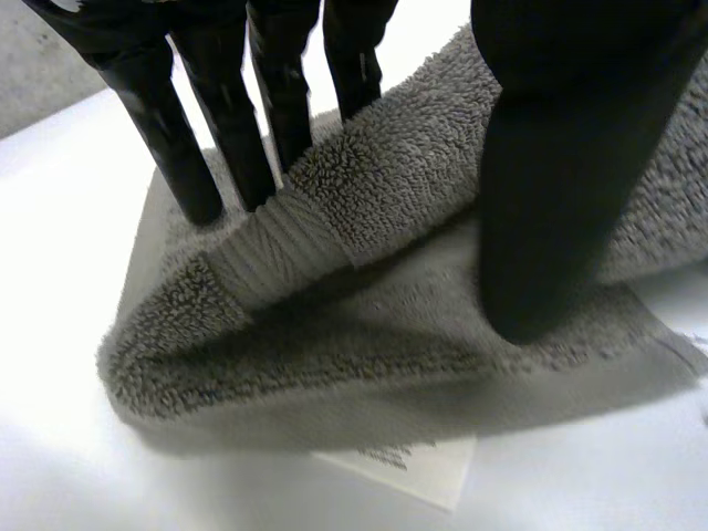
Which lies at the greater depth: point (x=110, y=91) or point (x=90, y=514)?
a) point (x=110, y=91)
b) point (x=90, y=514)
a

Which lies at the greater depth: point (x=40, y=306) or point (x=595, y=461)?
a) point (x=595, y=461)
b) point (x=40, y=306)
b

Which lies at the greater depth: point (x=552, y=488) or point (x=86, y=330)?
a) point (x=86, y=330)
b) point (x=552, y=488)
a

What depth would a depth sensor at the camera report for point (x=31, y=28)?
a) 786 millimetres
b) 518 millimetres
b

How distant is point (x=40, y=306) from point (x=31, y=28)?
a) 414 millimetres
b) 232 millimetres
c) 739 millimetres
a

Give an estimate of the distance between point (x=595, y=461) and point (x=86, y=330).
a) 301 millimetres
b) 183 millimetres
a

